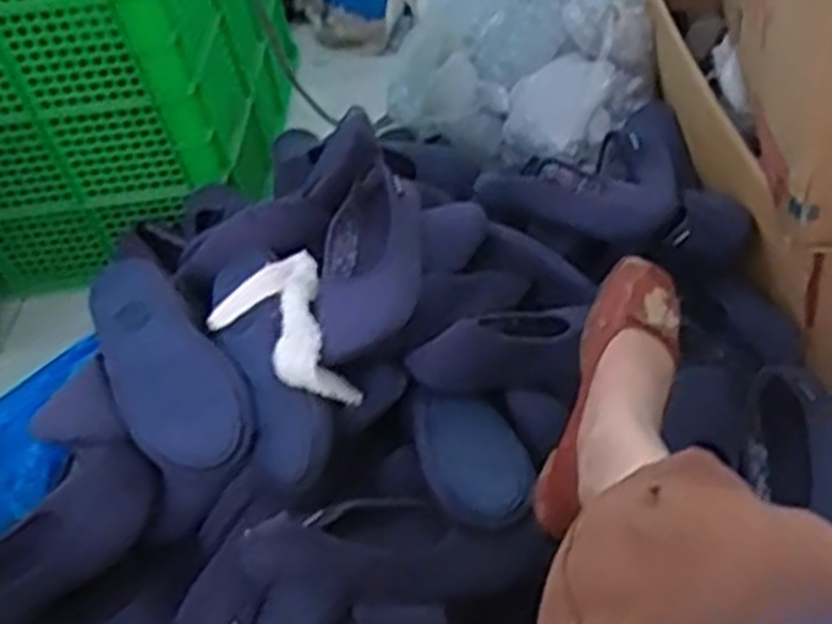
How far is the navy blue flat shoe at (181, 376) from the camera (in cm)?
86.8
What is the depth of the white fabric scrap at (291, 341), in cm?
87.5
